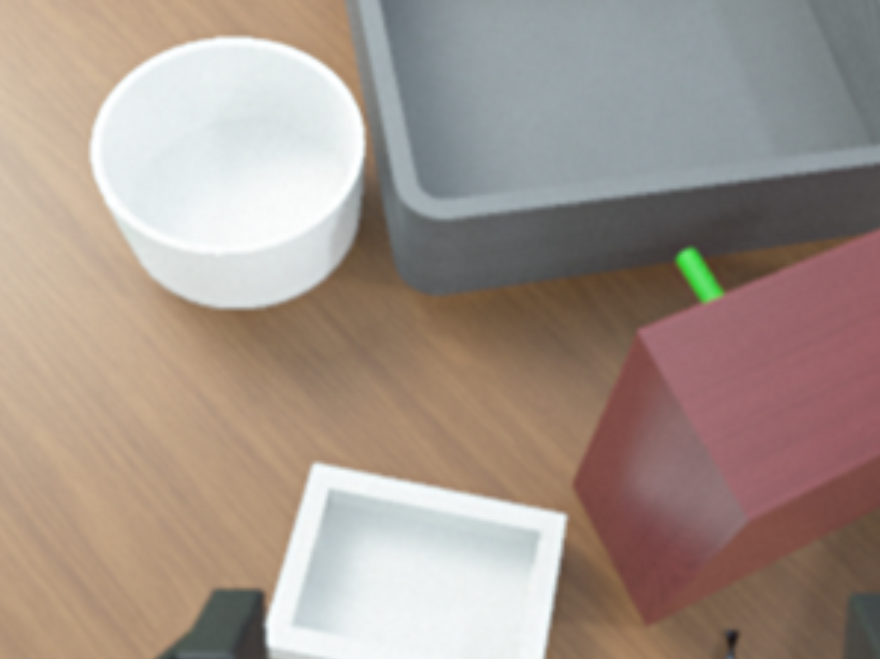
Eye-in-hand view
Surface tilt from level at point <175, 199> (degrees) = 0
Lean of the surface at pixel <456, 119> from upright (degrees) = 90
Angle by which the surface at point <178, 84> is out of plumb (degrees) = 2
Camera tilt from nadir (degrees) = 27
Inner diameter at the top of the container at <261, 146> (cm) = 8.7
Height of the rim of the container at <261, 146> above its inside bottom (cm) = 4.2
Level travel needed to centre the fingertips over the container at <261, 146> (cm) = 22.1
